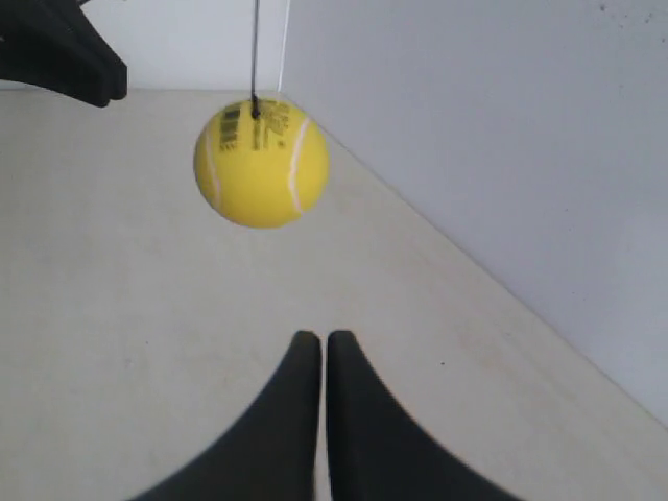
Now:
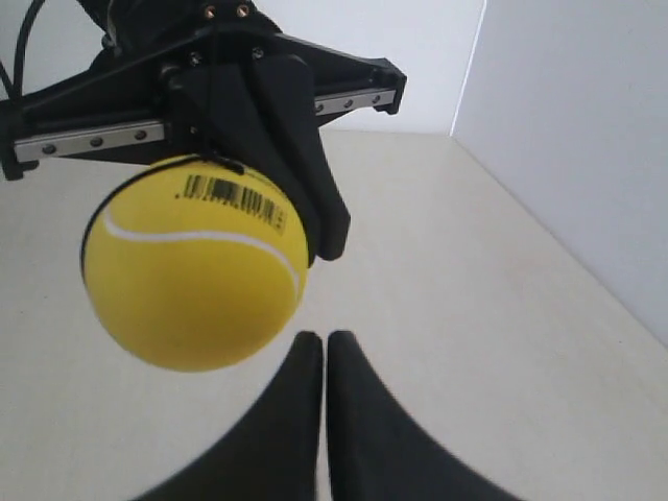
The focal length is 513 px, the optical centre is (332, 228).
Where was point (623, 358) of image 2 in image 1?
[416, 248]
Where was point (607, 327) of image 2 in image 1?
[406, 229]
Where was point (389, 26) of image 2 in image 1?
out of view
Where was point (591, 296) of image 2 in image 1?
[395, 209]
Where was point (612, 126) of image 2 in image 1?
[398, 75]
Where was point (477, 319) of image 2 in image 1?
[311, 235]
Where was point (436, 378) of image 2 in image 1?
[282, 279]
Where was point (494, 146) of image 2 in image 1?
[317, 98]
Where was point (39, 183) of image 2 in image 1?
out of view
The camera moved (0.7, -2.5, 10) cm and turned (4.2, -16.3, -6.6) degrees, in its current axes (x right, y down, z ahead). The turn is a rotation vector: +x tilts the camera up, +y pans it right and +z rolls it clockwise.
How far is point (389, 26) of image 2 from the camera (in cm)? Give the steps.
Same point in image 1: out of view, so can't triangulate
Depth by eye ≈ 79.5 cm
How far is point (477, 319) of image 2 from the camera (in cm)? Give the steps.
Same point in image 1: (311, 235)
Lens distortion: small
Without the rotation = (311, 235) rotated by (-4.2, 16.3, 6.6) degrees = (456, 280)
Disparity in y = 280 - 319 = -39 px
Pixels from centre = 280 - 228 = 52 px
Depth = (focal length × move down - pixels from centre × move ahead) / disparity = (513 × (-2.5) - 52 × 10) / (-39) = (-1282.5 - 520) / (-39) = -1802.5 / (-39) = 46.2 cm
